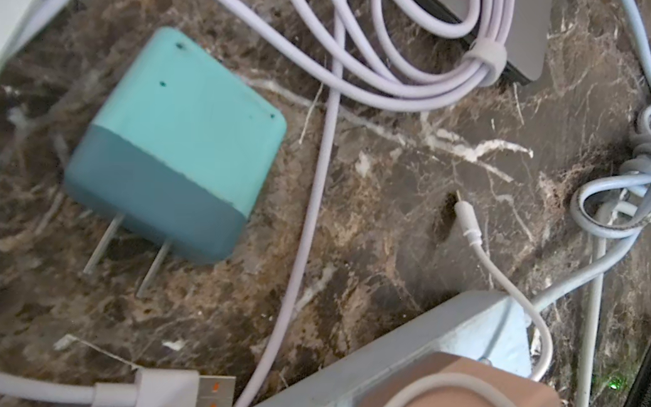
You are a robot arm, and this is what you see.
range offset the surface at (550, 195) behind the surface at (339, 394): 11.6 centimetres
front-most of the surface at (263, 19), the surface at (111, 78): the surface at (111, 78)
proximity winner the surface at (351, 130) vs the surface at (2, 370): the surface at (2, 370)
